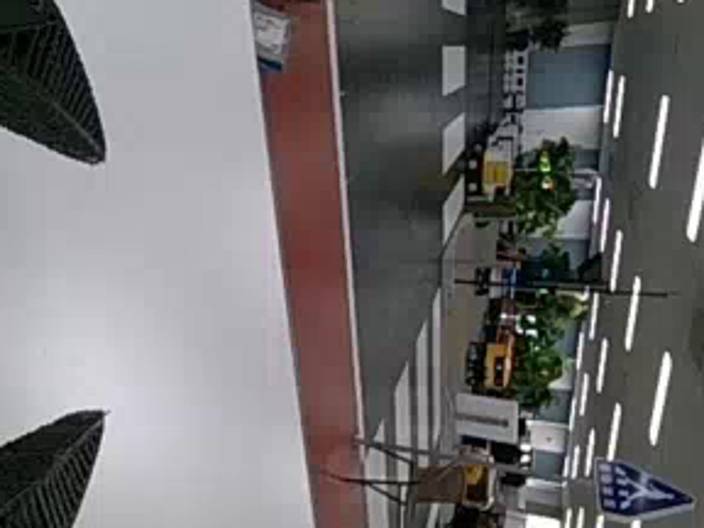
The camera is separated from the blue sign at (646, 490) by 311.8cm.
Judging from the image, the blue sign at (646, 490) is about 52.9cm long.
